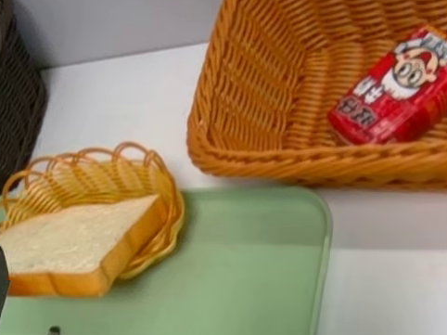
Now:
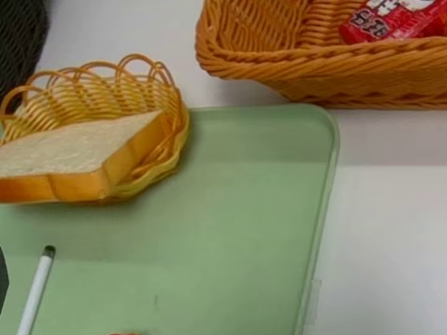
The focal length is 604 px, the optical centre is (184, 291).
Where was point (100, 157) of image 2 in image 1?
[98, 253]
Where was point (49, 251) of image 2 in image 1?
[54, 332]
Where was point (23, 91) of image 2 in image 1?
[24, 175]
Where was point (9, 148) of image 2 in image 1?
[12, 236]
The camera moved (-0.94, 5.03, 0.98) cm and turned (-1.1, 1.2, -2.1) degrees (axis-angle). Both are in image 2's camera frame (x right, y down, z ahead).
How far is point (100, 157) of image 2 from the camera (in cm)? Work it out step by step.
In image 1: (98, 253)
Lens distortion: small
Without the rotation = (98, 253) rotated by (1.1, -1.2, 2.1) degrees = (87, 238)
Disparity in y = 238 - 157 = 81 px
Pixels from centre = 238 - 291 = -53 px
Depth = (focal length · move down - pixels from centre · move ahead) / disparity = (604 · 5.03 - (-53) · 0.98) / 81 = (3038.12 - (-51.94)) / 81 = 3090.06 / 81 = 38.1 cm
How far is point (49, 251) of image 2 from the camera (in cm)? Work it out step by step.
In image 1: (54, 332)
Lens distortion: small
Without the rotation = (54, 332) rotated by (1.1, -1.2, 2.1) degrees = (40, 315)
Disparity in y = 315 - 251 = 64 px
Pixels from centre = 315 - 291 = 24 px
Depth = (focal length · move down - pixels from centre · move ahead) / disparity = (604 · 5.03 - 24 · 0.98) / 64 = (3038.12 - 23.52) / 64 = 3014.6 / 64 = 47.1 cm
